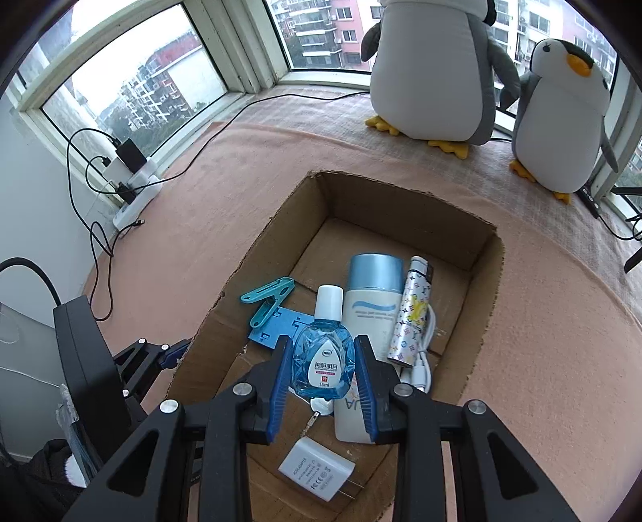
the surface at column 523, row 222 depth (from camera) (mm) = 203
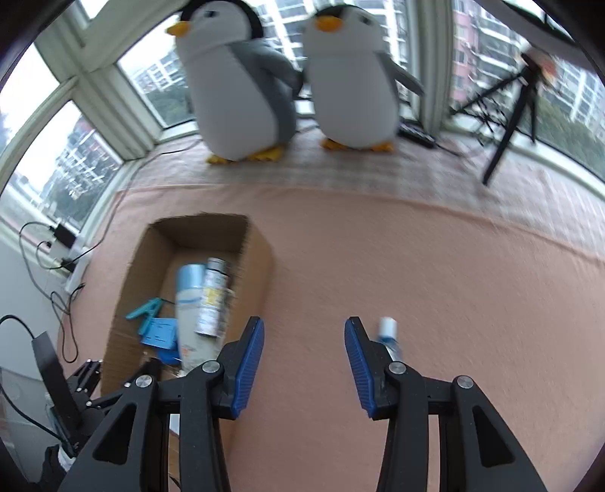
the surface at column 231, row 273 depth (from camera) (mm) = 255
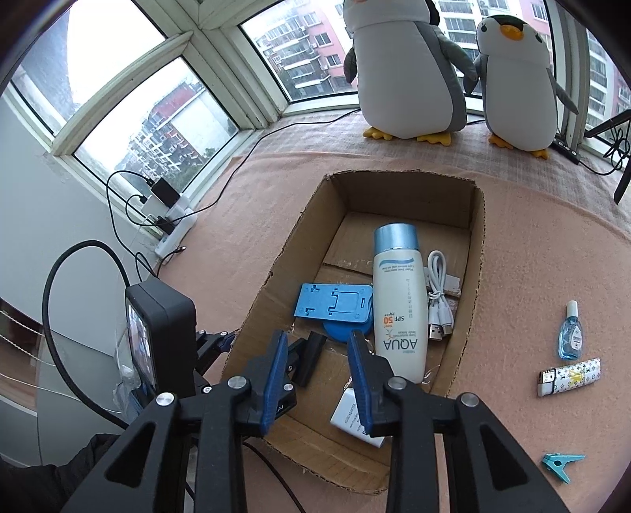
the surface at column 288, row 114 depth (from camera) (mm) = 544
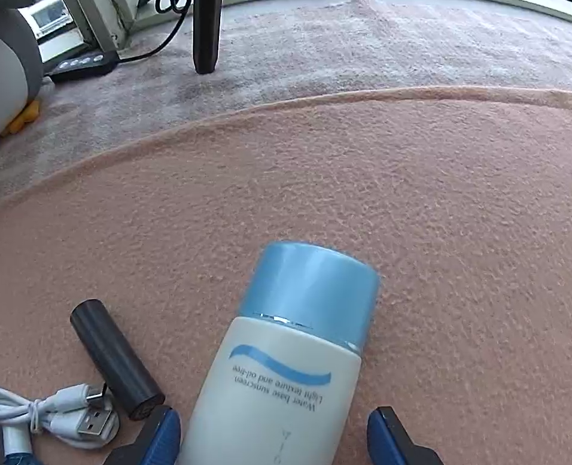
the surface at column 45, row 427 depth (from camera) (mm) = 112
